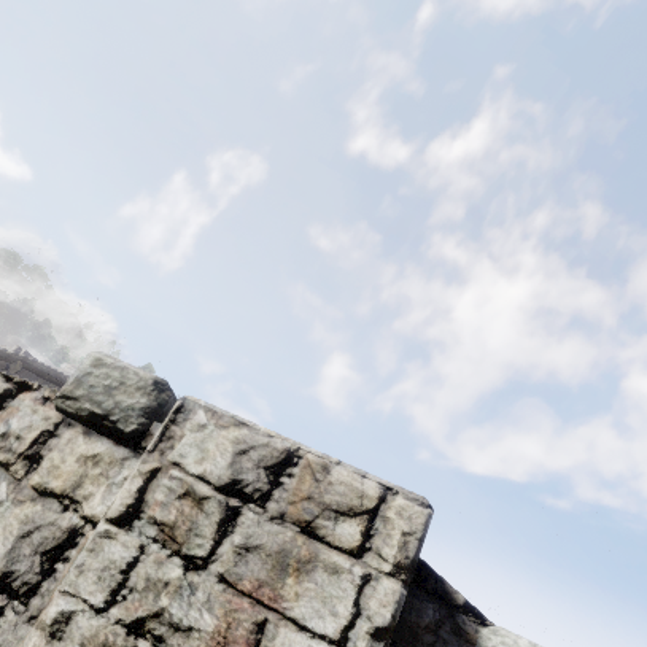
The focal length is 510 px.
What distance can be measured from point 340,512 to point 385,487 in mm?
222

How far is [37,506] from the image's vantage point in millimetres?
2502

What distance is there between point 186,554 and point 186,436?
21.4 inches

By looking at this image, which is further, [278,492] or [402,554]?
[278,492]

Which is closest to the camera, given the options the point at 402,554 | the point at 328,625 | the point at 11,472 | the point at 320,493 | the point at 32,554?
the point at 328,625

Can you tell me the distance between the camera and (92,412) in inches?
110

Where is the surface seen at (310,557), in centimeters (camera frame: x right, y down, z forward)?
(-6, 95, 197)

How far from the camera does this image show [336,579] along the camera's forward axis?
192 centimetres

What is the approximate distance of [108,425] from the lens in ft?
8.98

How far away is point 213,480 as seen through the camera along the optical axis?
7.12 feet

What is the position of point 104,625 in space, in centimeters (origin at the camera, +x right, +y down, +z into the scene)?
(-87, 120, 181)

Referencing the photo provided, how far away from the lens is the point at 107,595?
1874 mm

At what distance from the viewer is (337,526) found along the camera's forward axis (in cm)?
204

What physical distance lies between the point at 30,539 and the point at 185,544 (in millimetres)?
1037

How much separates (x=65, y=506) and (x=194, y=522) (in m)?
0.94

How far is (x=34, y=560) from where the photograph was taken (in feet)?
7.63

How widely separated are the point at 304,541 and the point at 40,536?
146 cm

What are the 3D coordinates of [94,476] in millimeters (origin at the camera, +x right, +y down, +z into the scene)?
(-1264, 848, 2603)

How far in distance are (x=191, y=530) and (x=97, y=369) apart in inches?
54.6

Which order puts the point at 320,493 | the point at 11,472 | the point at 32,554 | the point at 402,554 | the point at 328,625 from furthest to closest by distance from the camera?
1. the point at 11,472
2. the point at 32,554
3. the point at 320,493
4. the point at 402,554
5. the point at 328,625

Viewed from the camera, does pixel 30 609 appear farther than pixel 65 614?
Yes

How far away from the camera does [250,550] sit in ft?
6.51
